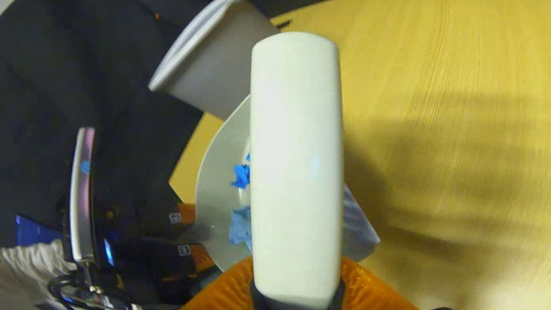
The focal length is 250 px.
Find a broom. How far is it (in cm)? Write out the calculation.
Pixel: (295, 165)
Edge pixels: (252, 233), (342, 233)
Span in pixels = 342 - 252 = 90 px
Actual span ≈ 3.4 cm
Distance = focal length × actual span / span in pixels = 250 × 3.4 / 90 = 9.4 cm
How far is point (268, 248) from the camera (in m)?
0.090
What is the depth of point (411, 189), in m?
0.256
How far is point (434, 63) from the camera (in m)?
0.276
